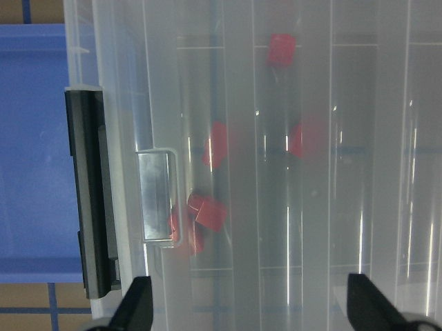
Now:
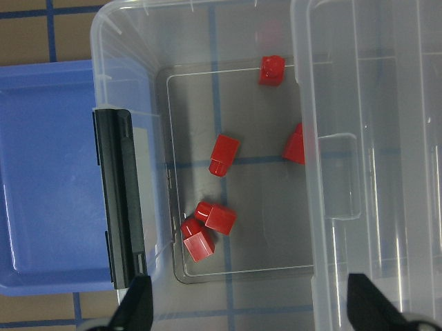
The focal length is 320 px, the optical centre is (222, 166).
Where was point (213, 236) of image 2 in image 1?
[203, 231]
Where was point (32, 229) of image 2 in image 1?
[3, 213]
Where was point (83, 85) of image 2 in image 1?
[61, 53]
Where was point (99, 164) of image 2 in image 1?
[71, 154]
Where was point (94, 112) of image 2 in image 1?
[66, 92]
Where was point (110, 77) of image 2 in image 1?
[86, 50]
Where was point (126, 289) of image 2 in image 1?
[99, 298]
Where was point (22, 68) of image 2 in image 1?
out of view
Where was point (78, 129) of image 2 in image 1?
[55, 104]
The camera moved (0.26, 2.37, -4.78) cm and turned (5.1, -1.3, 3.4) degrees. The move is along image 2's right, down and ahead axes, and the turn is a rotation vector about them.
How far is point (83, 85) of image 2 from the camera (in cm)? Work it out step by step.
In image 1: (61, 53)
Lens distortion: small
Without the rotation = (61, 53) rotated by (-5.1, 1.3, -3.4) degrees = (69, 94)
Parallax in x = 69 - 83 = -14 px
Pixels from centre = 69 - 222 = -153 px
Depth = (focal length * move right - pixels from centre * move ahead) / parallax = (320 * 0.26 - (-153) * (-4.78)) / (-14) = (83.2 - 731.34) / (-14) = -648.14 / (-14) = 46.3 cm
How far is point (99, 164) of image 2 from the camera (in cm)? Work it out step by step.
In image 1: (71, 154)
Lens distortion: small
Without the rotation = (71, 154) rotated by (-5.1, 1.3, -3.4) degrees = (80, 191)
Parallax in y = 191 - 164 = 27 px
Pixels from centre = 191 - 166 = 25 px
Depth = (focal length * move down - pixels from centre * move ahead) / parallax = (320 * 2.37 - 25 * (-4.78)) / 27 = (758.4 - (-119.5)) / 27 = 877.9 / 27 = 32.5 cm
